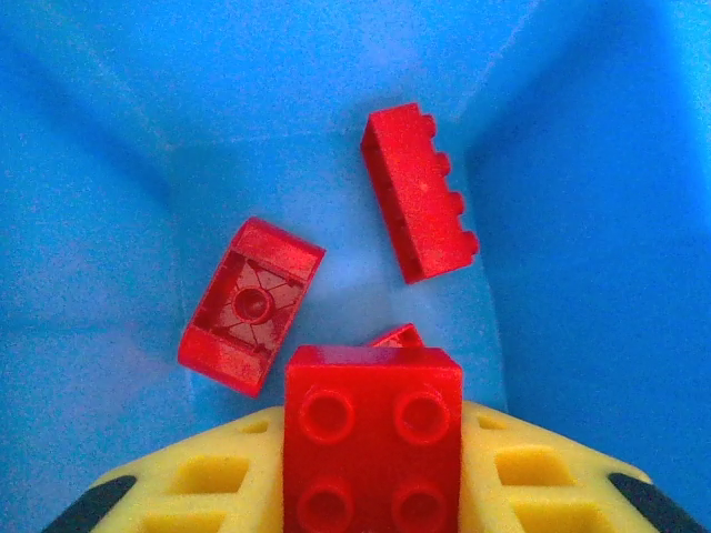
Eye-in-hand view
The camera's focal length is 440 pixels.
### The upturned red brick located at (x=250, y=305) or the red square brick located at (x=372, y=439): which one is farther away from the camera?
the upturned red brick

### How far does the camera sit from the long red brick located at (x=421, y=194) (inches)?
about 6.3 inches

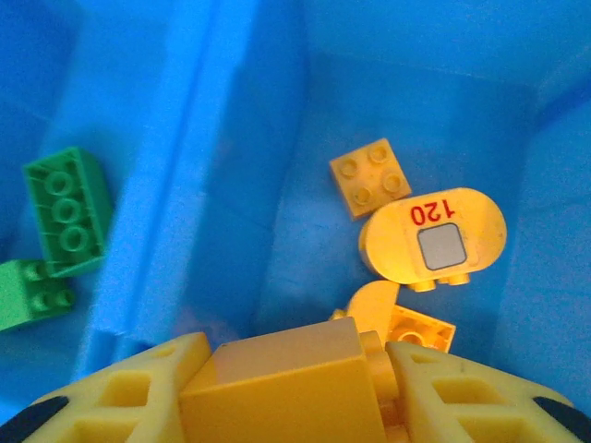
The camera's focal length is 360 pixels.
### The spot at (x=367, y=154) or the spot at (x=304, y=398): which one is farther away from the camera?
the spot at (x=367, y=154)

### How far does the camera sit from the orange-yellow brick located at (x=277, y=369) (inches)?
about 2.7 inches

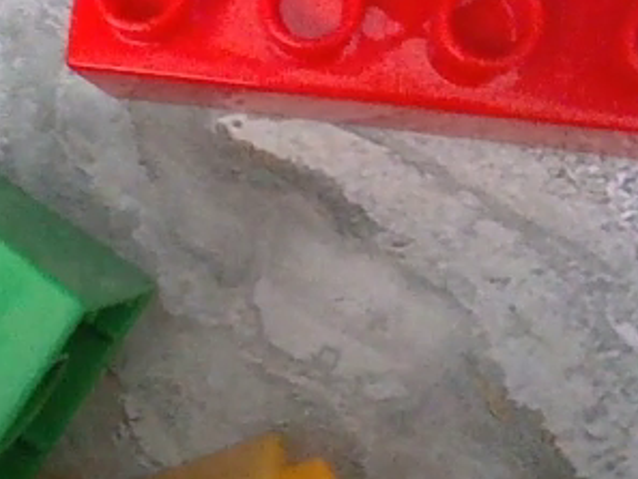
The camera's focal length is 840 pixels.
### How far does the camera sit from the spot at (x=306, y=331) (inches)?
about 3.9 inches

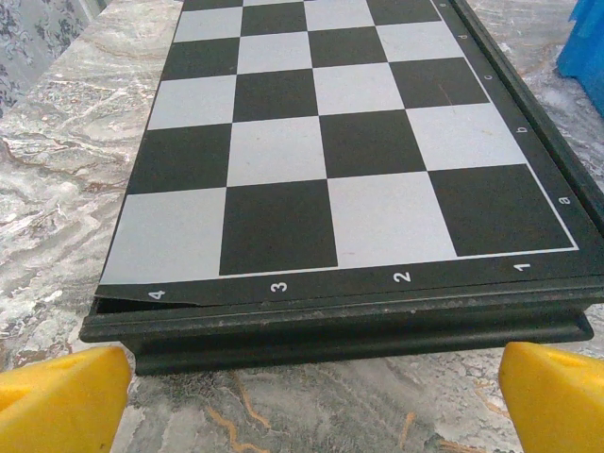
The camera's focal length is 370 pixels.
### How far does the camera sit from the black-and-white checkerboard located at (x=340, y=142) (inches)?
about 6.3 inches

